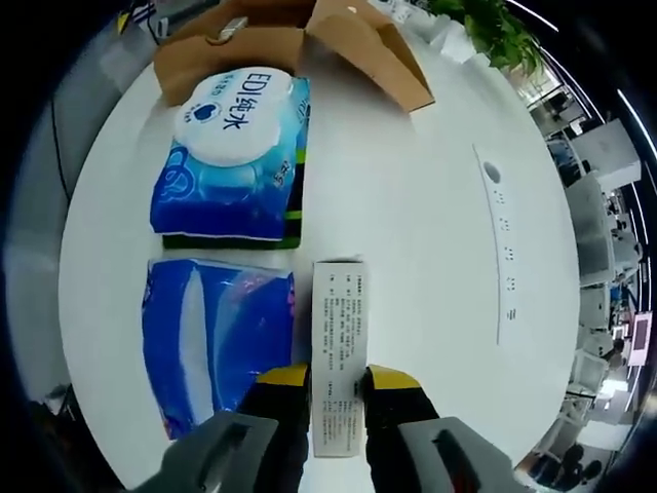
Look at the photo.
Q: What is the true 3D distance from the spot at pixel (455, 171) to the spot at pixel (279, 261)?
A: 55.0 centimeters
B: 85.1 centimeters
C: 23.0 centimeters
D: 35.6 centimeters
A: C
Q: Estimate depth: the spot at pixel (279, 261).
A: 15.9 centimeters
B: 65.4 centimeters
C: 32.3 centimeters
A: A
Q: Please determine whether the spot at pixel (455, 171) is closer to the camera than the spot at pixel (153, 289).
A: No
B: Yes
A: A
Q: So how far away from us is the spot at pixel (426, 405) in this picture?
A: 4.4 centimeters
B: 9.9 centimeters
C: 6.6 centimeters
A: C
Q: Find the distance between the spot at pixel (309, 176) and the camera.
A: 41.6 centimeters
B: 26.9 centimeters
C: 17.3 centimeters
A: C
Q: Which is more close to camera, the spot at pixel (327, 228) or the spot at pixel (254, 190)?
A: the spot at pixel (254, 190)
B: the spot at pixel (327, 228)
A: A
